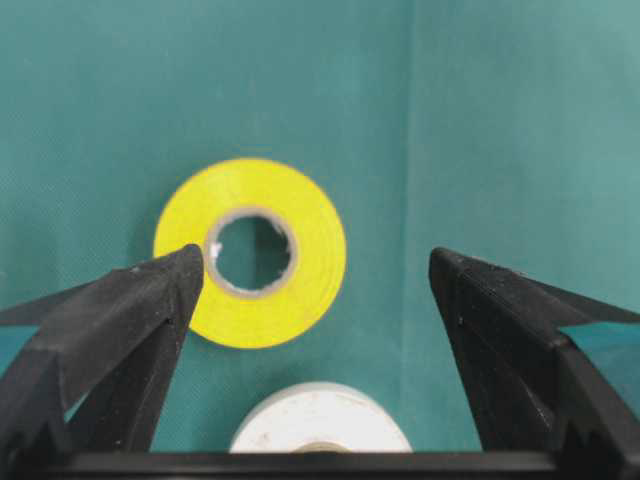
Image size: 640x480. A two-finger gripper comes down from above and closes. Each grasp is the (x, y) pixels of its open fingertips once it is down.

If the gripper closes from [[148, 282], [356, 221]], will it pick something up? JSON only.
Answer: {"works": true}

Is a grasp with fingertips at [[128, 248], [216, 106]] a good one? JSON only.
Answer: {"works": false, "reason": "slips"}

